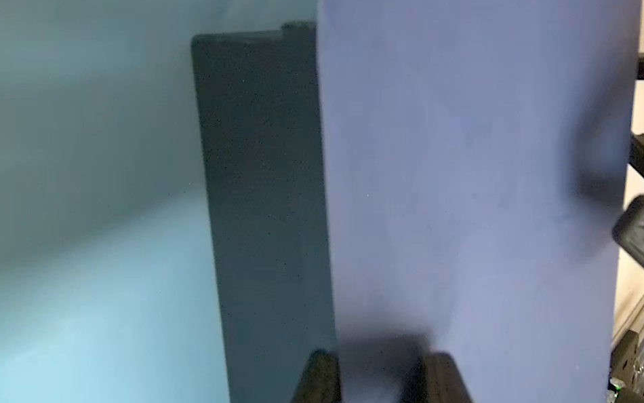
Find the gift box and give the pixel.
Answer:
[261,209]

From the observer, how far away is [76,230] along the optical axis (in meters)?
0.122

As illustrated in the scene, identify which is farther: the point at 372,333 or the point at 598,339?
the point at 598,339

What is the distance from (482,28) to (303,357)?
87 mm

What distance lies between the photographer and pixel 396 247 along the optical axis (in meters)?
0.089

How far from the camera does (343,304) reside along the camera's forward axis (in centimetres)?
8.5

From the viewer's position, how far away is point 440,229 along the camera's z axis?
93 mm

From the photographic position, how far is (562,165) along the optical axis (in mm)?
118

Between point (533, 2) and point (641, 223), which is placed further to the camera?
point (641, 223)

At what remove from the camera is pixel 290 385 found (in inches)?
5.27

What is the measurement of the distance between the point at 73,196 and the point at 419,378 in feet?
0.295

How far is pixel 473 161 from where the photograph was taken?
9.2 cm

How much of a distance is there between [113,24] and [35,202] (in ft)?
0.139

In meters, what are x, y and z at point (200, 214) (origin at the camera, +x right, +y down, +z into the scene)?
(-0.034, 0.002, 0.141)

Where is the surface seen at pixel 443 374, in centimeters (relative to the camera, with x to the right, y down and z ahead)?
(2.3, 2.9, 8.6)

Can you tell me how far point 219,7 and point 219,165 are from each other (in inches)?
1.63

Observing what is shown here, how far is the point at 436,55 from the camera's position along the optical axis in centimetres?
7.6

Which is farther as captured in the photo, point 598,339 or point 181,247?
point 598,339
